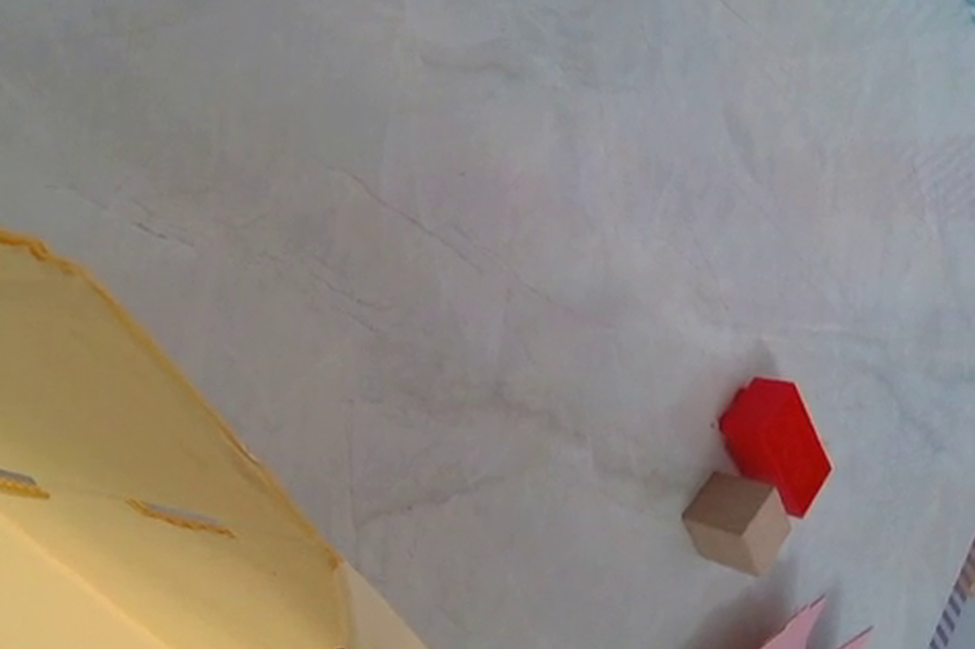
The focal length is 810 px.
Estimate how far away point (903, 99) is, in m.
0.41
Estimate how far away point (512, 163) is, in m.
0.28
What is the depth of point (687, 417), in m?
0.35
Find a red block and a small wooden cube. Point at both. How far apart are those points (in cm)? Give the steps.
Red block: pixel (776, 446), depth ≈ 35.7 cm
Small wooden cube: pixel (738, 522), depth ≈ 34.6 cm
Gap across the image ≈ 3.9 cm
Depth gap = 35.7 - 34.6 = 1.1 cm
Total distance = √(gap across the image² + depth gap²) = √(3.9² + 1.1²) = 4.1 cm
